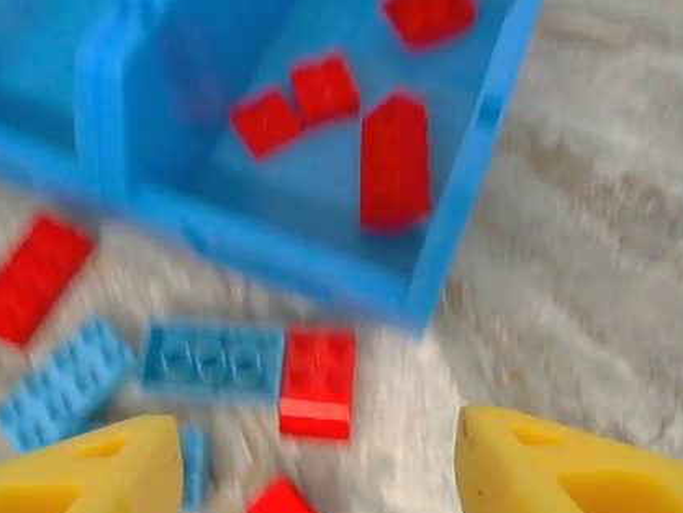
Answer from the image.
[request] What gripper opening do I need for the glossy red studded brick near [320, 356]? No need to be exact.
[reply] 3 centimetres
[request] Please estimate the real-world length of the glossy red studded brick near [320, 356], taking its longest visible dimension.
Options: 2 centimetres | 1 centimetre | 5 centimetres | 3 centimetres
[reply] 5 centimetres
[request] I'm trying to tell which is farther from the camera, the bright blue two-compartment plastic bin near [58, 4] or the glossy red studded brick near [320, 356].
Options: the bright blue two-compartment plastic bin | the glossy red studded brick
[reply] the bright blue two-compartment plastic bin
